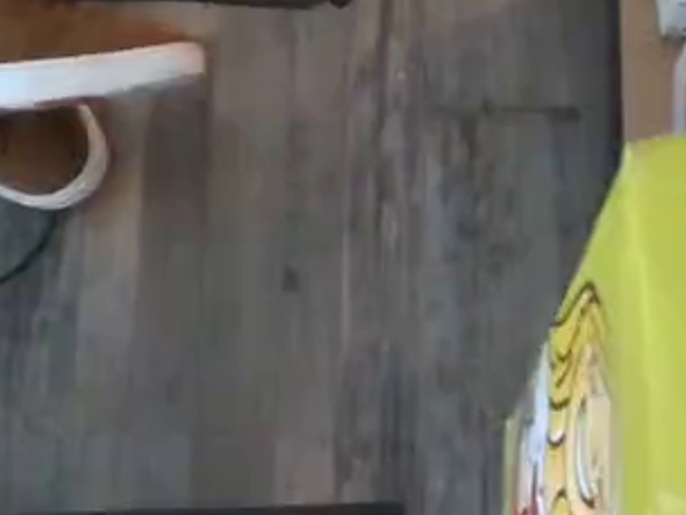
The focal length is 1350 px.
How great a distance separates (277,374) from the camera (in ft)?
3.648

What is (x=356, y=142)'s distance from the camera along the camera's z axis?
1.178 m

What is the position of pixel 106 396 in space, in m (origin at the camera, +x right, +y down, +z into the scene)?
(-0.189, 0.112, 1.117)

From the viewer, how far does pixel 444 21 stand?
1.213 m

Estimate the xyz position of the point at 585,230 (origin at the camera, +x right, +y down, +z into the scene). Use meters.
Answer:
(0.206, -0.023, 1.137)

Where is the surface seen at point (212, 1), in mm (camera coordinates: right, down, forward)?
(-116, -229, 1236)

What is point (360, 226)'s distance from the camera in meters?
1.151

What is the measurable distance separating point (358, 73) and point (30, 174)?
290mm

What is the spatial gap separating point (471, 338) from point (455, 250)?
7.8 centimetres

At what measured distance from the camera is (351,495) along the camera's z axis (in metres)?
1.074

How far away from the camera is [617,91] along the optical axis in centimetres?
111.9

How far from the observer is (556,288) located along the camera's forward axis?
1.120m

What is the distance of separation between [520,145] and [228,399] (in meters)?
0.330

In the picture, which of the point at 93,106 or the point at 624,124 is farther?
the point at 93,106

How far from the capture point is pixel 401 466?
1079 millimetres

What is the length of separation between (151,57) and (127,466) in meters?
0.322

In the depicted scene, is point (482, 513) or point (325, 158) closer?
point (482, 513)

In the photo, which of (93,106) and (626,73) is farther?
(93,106)

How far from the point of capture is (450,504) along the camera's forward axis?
41.95 inches

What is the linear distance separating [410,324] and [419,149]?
0.521 ft

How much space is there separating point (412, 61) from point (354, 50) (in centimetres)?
5.3
